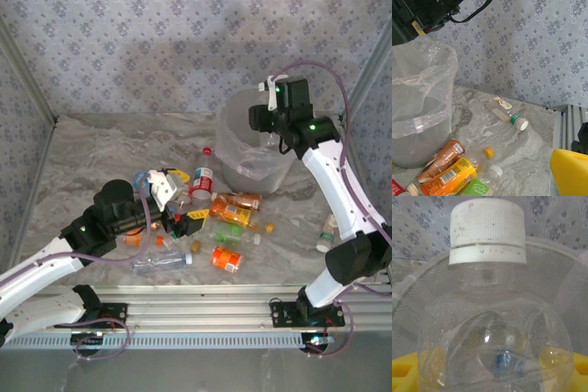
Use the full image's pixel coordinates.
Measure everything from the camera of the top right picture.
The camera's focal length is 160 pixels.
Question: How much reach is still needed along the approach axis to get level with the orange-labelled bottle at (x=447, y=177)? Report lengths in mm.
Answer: 175mm

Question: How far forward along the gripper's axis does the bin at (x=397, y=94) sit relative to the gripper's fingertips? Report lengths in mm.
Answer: 174mm

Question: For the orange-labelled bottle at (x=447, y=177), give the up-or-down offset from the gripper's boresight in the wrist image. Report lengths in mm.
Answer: 241mm down

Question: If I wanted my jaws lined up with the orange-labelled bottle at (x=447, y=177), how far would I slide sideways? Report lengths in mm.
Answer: 48mm left

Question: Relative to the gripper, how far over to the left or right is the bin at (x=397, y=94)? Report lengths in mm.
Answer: 122mm left

